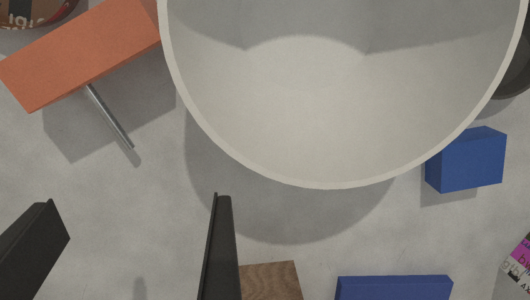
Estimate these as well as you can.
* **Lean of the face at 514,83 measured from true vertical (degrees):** 8 deg
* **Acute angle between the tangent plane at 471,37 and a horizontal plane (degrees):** 79 deg
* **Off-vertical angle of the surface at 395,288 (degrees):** 90 deg
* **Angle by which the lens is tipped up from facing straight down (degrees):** 21 deg
